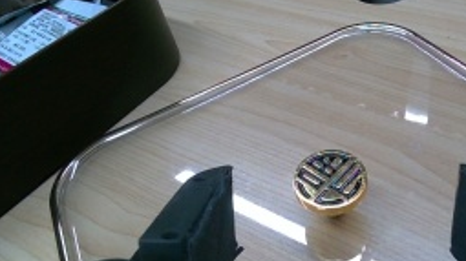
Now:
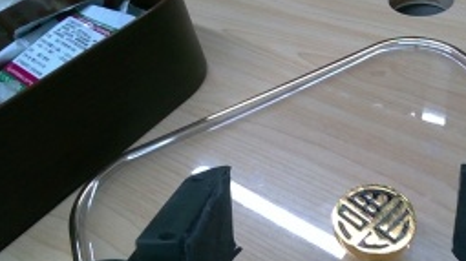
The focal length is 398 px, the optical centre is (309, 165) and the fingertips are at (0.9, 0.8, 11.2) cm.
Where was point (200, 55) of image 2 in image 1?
[172, 43]
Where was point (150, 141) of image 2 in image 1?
[126, 124]
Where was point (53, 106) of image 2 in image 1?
[30, 91]
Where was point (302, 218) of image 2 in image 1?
[269, 187]
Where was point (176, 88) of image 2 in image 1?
[150, 75]
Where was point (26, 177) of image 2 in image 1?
[6, 159]
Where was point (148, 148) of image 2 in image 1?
[124, 131]
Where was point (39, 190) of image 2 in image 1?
[19, 172]
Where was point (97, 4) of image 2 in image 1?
out of view
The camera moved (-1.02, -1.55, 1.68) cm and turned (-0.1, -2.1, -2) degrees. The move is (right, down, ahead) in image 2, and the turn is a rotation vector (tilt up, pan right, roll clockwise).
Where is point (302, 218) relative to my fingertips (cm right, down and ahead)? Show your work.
In image 1: (269, 187)
Lens distortion: small
Without the rotation = (269, 187) rotated by (0.1, 2.1, 2) degrees = (283, 185)
Shift in y = 185 - 218 = -33 px
Pixels from centre = 185 - 165 = 20 px
Depth = (focal length · move down - pixels from centre · move ahead) / shift = (398 · (-1.55) - 20 · 1.68) / (-33) = (-616.9 - 33.6) / (-33) = -650.5 / (-33) = 19.7 cm
Right of the camera = (x - centre x) · depth / focal length = (302 - 309) · 19.7 / 398 = -0.3 cm
Down from the camera = (y - centre y) · depth / focal length = (218 - 165) · 19.7 / 398 = 2.6 cm
Offset = (right, down, depth) - fingertips = (-0.3, 2.6, 19.7) - (0.9, 0.8, 11.2) = (-1.2, 1.8, 8.5) cm
Between the fingers? no
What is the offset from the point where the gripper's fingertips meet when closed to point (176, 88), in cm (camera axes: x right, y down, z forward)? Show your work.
In image 1: (150, 75)
Lens distortion: small
Without the rotation = (150, 75) rotated by (0.1, 2.1, 2) degrees = (170, 70)
Shift in y = 70 - 88 = -18 px
Pixels from centre = 70 - 165 = -95 px
Depth = (focal length · move down - pixels from centre · move ahead) / shift = (398 · (-1.55) - (-95) · 1.68) / (-18) = (-616.9 - (-159.6)) / (-18) = -457.3 / (-18) = 25.4 cm
Right of the camera = (x - centre x) · depth / focal length = (176 - 309) · 25.4 / 398 = -8.5 cm
Down from the camera = (y - centre y) · depth / focal length = (88 - 165) · 25.4 / 398 = -4.9 cm
Offset = (right, down, depth) - fingertips = (-8.5, -4.9, 25.4) - (0.9, 0.8, 11.2) = (-9.4, -5.7, 14.2) cm
Between the fingers? no
